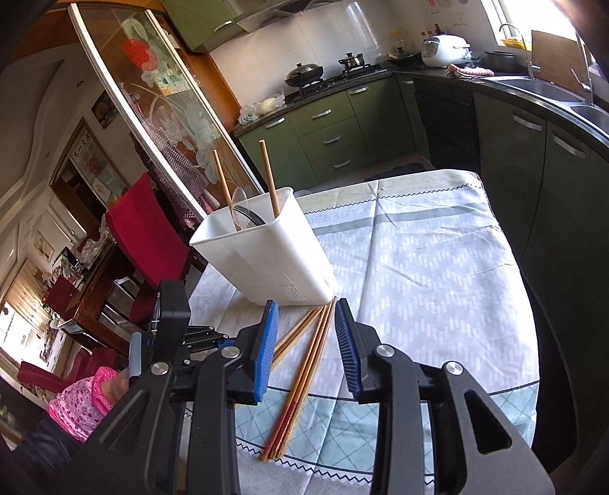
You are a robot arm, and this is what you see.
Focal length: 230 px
1. What is the direct line distance between point <126, 374> and point <453, 275>? [centimeters]
About 39.9 cm.
2. What's the depth to point <453, 275>? [centimeters]
About 25.7 cm.
3. So is point <223, 144> further from the camera than 280 cm, would you say? True or false?
False.
4. Would you say point <104, 200> lies more than 400 cm from where the camera is? True or false?
False.
5. Point <126, 374> is less than 30 cm from camera, true? True or false?
True.
